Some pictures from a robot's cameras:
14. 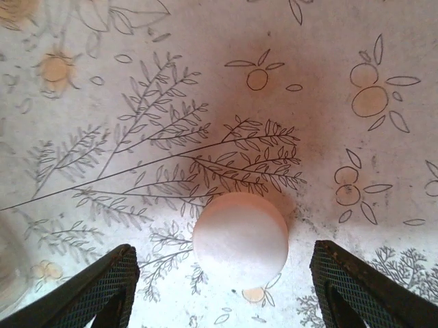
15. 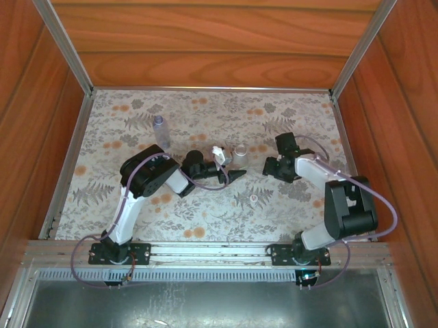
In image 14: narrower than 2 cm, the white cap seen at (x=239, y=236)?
no
